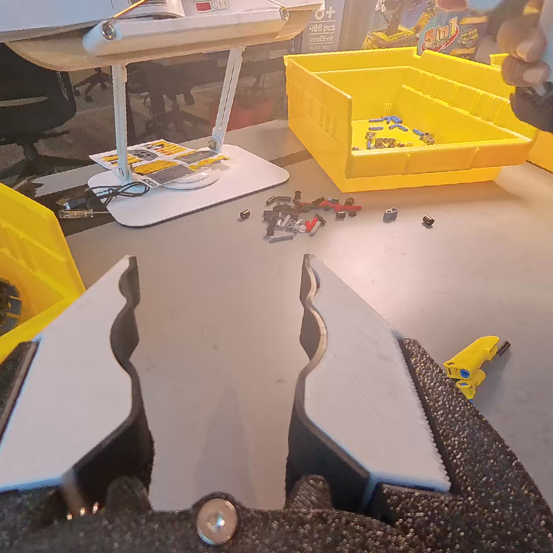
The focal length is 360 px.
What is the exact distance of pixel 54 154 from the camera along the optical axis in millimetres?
2144

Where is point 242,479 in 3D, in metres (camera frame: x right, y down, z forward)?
(-0.018, 0.103, 0.175)

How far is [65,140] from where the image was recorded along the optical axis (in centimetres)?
238.8

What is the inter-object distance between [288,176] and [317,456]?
1.385ft

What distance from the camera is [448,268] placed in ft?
1.080

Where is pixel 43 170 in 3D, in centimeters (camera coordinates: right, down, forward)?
(-124.0, -55.8, 176.6)

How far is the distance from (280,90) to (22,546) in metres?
0.907

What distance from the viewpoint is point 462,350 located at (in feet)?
0.788

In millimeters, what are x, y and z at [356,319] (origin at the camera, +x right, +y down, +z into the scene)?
(21, 12, 103)

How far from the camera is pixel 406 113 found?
63.2 centimetres

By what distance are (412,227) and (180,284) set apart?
0.238m

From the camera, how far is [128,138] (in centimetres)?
188.6

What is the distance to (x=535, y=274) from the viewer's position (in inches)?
12.90

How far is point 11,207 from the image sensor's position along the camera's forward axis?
193 mm

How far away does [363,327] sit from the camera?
0.327 feet
